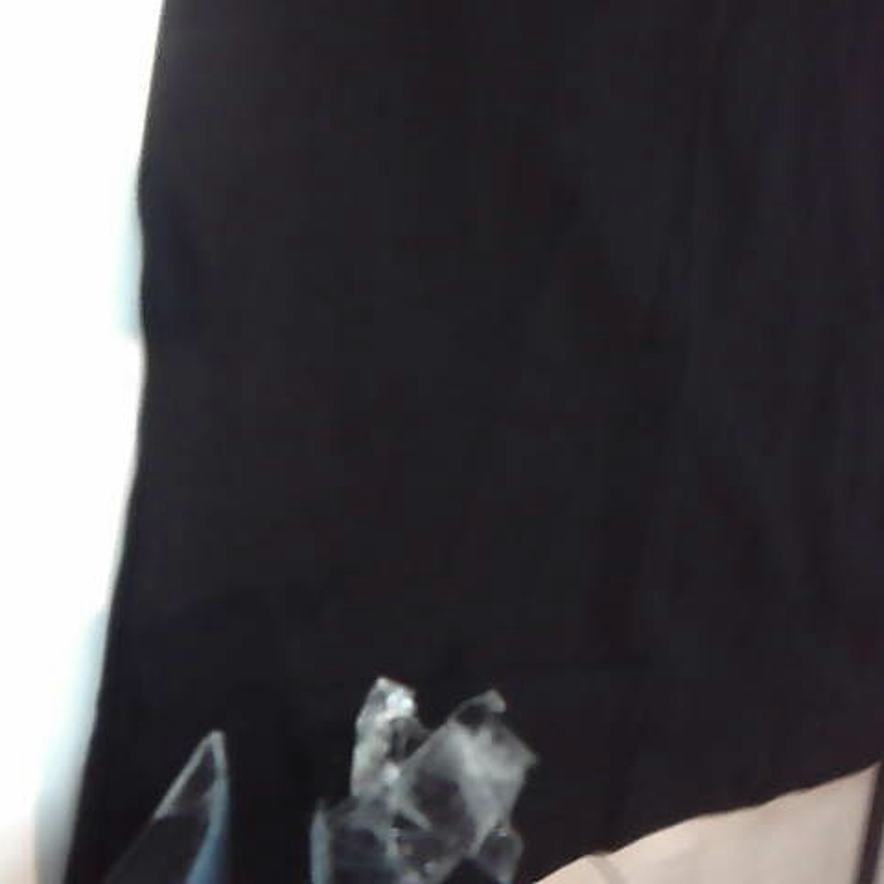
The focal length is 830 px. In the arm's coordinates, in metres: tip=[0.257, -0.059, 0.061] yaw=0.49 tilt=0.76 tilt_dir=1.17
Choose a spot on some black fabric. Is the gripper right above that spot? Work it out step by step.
Black fabric: at (538, 295)
Going straight down, the gripper lands at: (138, 674)
Gap right in the picture: about 0.083 m
Gap up in the picture: about 0.064 m
Picture right, in the arm's axes = (cos(yaw), sin(yaw)) = (cos(0.49), sin(0.49)) = (0.882, 0.471)
Picture up, in the arm's axes = (-sin(yaw), cos(yaw)) = (-0.471, 0.882)
Move = gap right * picture right + gap up * picture up = 0.083 * (0.882, 0.471) + 0.064 * (-0.471, 0.882) = (0.043, 0.096) m
New position = tip + move = (0.257, -0.059) + (0.043, 0.096) = (0.300, 0.037) m
Length of the move = sqrt(0.043^2 + 0.096^2) = 0.105 m
Lined up (within 0.02 m)? 0.105 >= 0.02, so no
